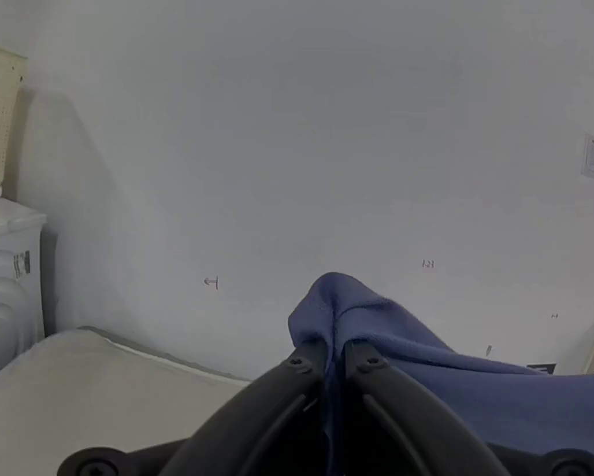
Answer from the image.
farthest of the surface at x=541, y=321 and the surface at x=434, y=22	the surface at x=541, y=321
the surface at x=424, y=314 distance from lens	100 cm
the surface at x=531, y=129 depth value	87 cm
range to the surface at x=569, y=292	96 cm
